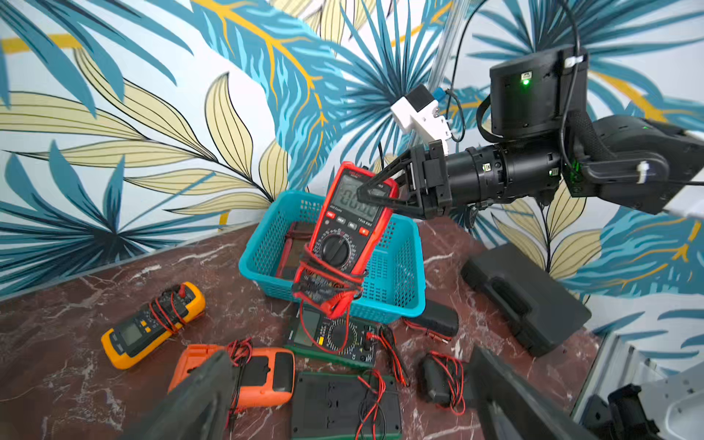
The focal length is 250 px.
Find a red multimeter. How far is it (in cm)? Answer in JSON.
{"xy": [350, 226], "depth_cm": 29.9}
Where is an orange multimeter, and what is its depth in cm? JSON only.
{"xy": [162, 316], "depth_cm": 41.5}
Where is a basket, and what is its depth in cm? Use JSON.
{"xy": [394, 281], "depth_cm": 59.2}
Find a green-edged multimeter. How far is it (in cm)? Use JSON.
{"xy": [326, 329], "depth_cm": 47.4}
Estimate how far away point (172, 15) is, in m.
0.392
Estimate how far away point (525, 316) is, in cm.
53.6
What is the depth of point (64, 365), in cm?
38.6
